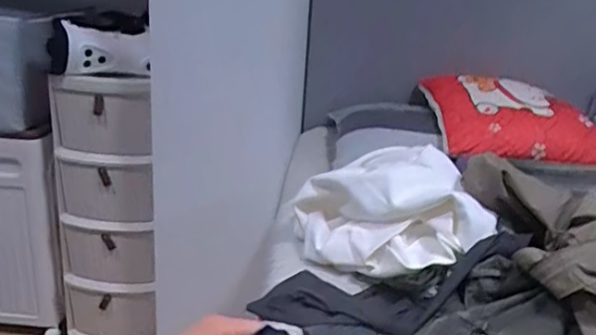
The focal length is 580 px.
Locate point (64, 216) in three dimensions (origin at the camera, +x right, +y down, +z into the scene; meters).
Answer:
(-0.661, 0.137, 1.639)

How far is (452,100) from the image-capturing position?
5.254 ft

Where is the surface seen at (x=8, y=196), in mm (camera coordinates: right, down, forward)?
(-872, 88, 1748)

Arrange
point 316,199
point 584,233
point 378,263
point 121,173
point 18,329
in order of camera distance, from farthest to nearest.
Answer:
point 18,329 → point 121,173 → point 316,199 → point 378,263 → point 584,233

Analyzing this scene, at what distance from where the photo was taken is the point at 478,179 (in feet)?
3.299

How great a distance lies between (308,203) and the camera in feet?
3.828

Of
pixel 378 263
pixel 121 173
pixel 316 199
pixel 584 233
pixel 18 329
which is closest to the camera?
pixel 584 233

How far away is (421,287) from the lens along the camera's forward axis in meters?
0.989

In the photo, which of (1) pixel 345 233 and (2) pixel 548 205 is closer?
(2) pixel 548 205

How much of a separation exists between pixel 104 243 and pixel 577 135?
1260 millimetres

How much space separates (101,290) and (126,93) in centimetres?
58.7

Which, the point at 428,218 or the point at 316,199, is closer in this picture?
the point at 428,218

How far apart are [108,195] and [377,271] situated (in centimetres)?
86.3

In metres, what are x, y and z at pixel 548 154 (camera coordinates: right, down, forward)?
(0.611, -0.033, 1.414)

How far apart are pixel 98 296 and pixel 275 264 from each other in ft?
2.340

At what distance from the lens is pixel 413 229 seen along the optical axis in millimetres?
1019

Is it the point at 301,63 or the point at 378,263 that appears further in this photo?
the point at 301,63

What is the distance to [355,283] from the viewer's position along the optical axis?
41.18 inches

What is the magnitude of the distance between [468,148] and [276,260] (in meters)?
0.571

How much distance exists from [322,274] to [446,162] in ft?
1.007

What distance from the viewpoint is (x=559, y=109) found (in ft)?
4.895

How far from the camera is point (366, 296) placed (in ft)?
3.298

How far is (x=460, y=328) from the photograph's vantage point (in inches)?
31.70
